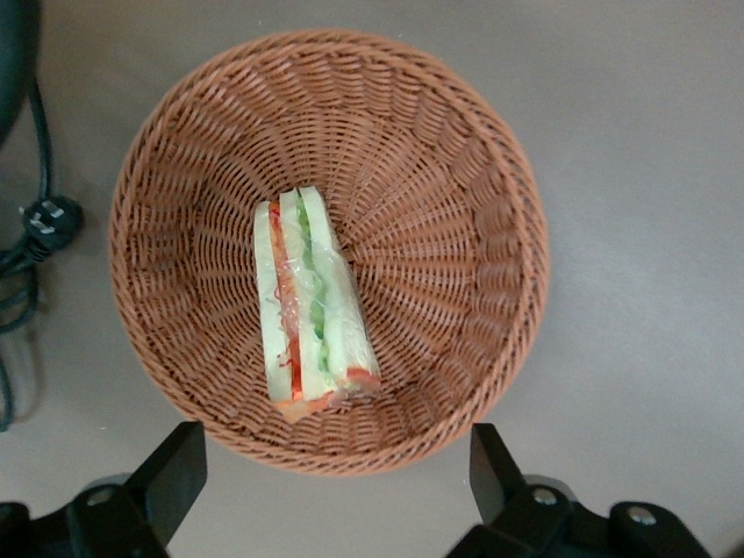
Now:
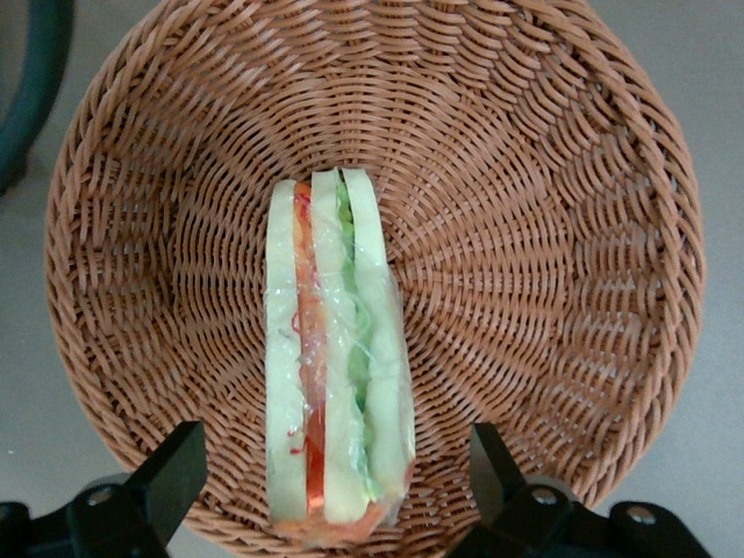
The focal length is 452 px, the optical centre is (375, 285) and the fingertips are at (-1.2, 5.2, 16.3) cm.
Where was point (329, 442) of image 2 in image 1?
[302, 358]
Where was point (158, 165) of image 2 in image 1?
[175, 205]
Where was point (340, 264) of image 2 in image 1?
[301, 252]
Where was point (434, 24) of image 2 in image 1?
[344, 81]
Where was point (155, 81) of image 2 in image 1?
[166, 150]
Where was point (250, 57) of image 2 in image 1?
[226, 121]
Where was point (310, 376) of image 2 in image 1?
[288, 322]
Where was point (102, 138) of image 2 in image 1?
[137, 194]
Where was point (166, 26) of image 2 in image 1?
[168, 114]
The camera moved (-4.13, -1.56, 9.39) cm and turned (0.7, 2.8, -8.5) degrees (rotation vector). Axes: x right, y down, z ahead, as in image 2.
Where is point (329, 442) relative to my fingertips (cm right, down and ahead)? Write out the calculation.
In image 1: (302, 358)
Lens distortion: small
Without the rotation = (302, 358) rotated by (-0.7, -2.8, 8.5) degrees = (268, 351)
Shift in y = 351 - 442 = -91 px
Pixels from centre = 351 - 285 = 66 px
Depth = (focal length * move down - pixels from centre * move ahead) / shift = (452 * (-1.56) - 66 * 9.39) / (-91) = (-705.12 - 619.74) / (-91) = -1324.86 / (-91) = 14.6 cm
Right of the camera = (x - centre x) * depth / focal length = (329 - 375) * 14.6 / 452 = -1.5 cm
Down from the camera = (y - centre y) * depth / focal length = (442 - 285) * 14.6 / 452 = 5.1 cm
Offset = (right, down, depth) - fingertips = (-1.5, 5.1, 14.6) - (-1.2, 5.2, 16.3) = (-0.3, -0.1, -1.7) cm
Is that point where the fingertips would close? yes
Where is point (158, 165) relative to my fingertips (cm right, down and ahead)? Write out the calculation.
In image 1: (175, 205)
Lens distortion: small
Without the rotation = (175, 205) rotated by (-0.7, -2.8, 8.5) degrees = (163, 178)
Shift in y = 178 - 165 = 13 px
Pixels from centre = 178 - 285 = -107 px
Depth = (focal length * move down - pixels from centre * move ahead) / shift = (452 * (-1.56) - (-107) * 9.39) / 13 = (-705.12 - (-1004.73)) / 13 = 299.61 / 13 = 23.0 cm
Right of the camera = (x - centre x) * depth / focal length = (158 - 375) * 23.0 / 452 = -11.0 cm
Down from the camera = (y - centre y) * depth / focal length = (165 - 285) * 23.0 / 452 = -6.1 cm
Offset = (right, down, depth) - fingertips = (-11.0, -6.1, 23.0) - (-1.2, 5.2, 16.3) = (-9.8, -11.3, 6.7) cm
Is that point where the fingertips would close? no
